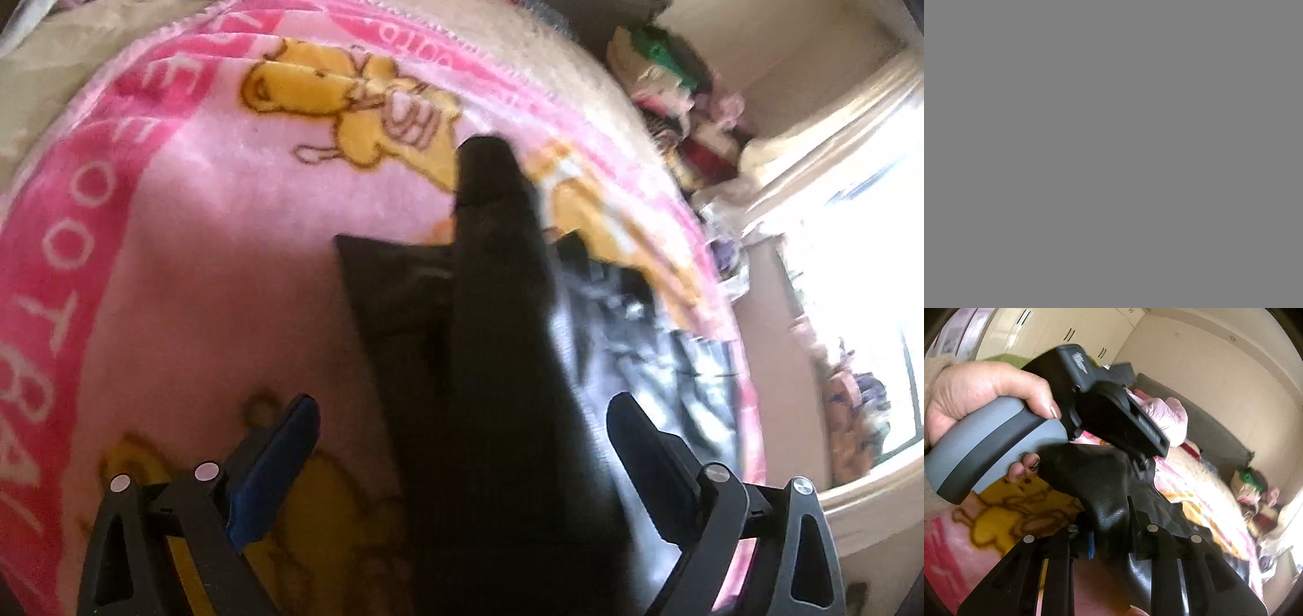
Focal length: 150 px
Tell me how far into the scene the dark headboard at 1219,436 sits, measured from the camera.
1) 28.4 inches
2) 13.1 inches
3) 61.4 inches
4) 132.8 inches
3
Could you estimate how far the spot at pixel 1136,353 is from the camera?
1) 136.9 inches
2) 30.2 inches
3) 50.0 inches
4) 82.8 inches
4
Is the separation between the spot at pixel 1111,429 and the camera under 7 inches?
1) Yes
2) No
1
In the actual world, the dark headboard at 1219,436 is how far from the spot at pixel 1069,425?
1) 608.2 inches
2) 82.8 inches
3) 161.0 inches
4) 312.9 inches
2
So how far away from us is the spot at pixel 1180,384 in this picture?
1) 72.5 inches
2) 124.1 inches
1
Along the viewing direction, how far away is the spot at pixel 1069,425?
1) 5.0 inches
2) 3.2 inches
1
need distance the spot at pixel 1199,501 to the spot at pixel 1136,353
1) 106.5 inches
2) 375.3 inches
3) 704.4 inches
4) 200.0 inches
1
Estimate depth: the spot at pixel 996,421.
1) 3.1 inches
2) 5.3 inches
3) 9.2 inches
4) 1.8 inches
1
